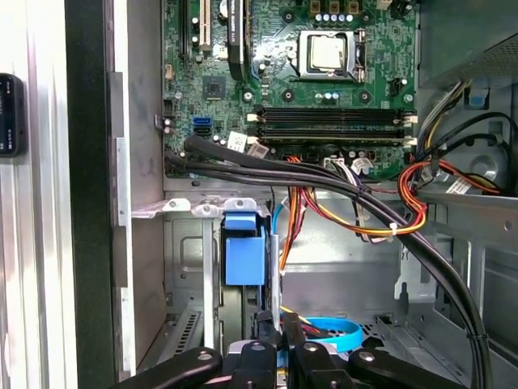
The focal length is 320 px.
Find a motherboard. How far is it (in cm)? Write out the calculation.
Location: (270, 79)
Endpoints: (164, 87), (414, 89)
Apparent size = √((414 − 164)² + (89 − 87)²) = 250 px
Physical size ≈ 24.4 cm
Distance from the camera = focal length × physical size / apparent size = 320 × 24.4 / 250 = 31.2 cm
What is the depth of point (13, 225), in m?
0.325
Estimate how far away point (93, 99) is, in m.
0.152
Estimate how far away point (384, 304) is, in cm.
34.2
